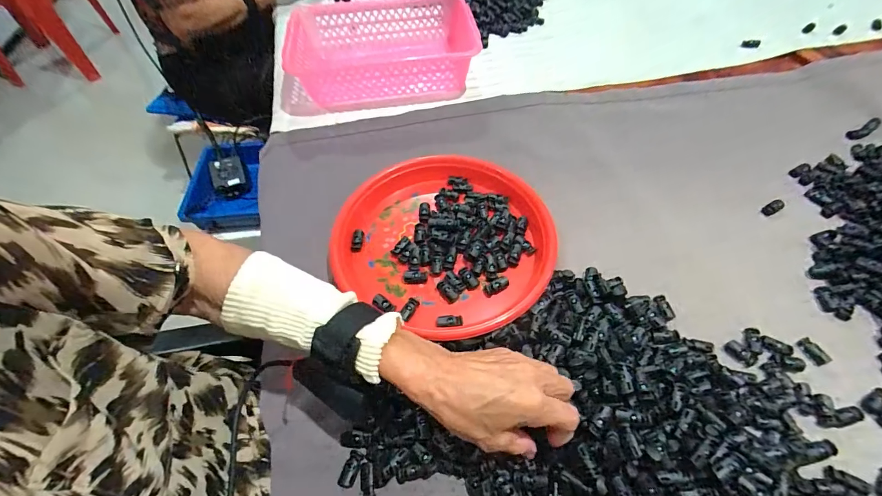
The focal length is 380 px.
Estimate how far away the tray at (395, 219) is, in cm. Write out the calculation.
Edge pixels: (327, 246), (559, 246)
True size ≈ 27.6 cm
Apparent size = 559 − 327 = 232 px
Distance = focal length × true size ÷ apparent size = 380 × 27.6 ÷ 232 = 45.2 cm
